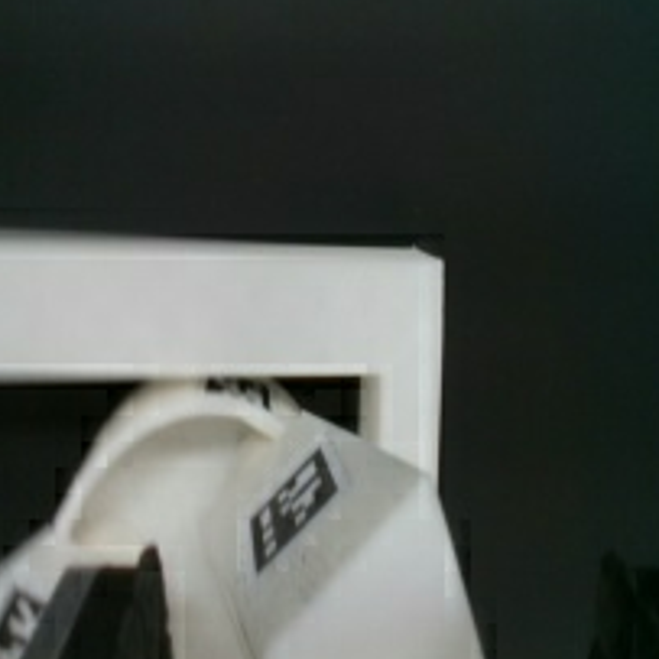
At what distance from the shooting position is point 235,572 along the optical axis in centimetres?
11.6

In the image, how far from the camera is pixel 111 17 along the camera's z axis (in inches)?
6.55

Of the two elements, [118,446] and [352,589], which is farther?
[118,446]

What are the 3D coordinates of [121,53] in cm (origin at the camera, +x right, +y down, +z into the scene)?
(-6.7, -5.0, 16.8)

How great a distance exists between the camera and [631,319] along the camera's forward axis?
0.670 feet

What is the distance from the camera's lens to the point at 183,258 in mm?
147

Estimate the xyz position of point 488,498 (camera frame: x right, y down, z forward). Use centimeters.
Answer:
(6.3, 3.8, 20.1)

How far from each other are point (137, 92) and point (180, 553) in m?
0.087

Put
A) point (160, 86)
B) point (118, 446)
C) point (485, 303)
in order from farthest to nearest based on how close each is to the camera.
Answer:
point (485, 303)
point (160, 86)
point (118, 446)

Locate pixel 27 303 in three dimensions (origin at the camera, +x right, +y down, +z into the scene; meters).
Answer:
(-0.081, -0.004, 0.142)

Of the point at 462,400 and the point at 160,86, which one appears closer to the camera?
the point at 160,86

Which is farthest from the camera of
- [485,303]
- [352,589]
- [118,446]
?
[485,303]

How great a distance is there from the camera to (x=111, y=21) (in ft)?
0.546

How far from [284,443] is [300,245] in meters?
0.049

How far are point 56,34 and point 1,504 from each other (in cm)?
8.8

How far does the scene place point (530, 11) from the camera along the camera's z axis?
187mm

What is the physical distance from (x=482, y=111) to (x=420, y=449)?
0.076m

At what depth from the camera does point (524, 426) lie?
20.1 cm

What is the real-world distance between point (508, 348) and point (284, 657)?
134mm

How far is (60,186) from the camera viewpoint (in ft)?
0.550

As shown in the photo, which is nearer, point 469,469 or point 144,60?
point 144,60

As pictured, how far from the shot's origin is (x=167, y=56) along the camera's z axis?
0.556 ft

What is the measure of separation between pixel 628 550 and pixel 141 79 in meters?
0.216
